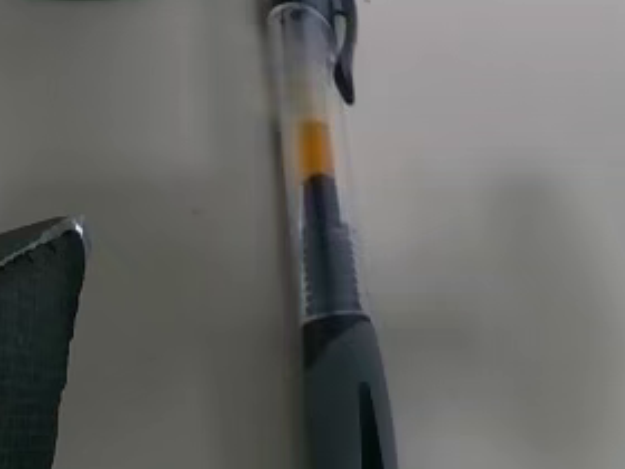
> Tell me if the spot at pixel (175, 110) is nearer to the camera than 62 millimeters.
nope
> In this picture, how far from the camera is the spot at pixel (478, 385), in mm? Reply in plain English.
128 millimeters.
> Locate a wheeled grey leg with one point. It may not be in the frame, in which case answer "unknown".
unknown
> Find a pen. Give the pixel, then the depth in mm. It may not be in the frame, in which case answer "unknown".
(329, 304), 124 millimeters
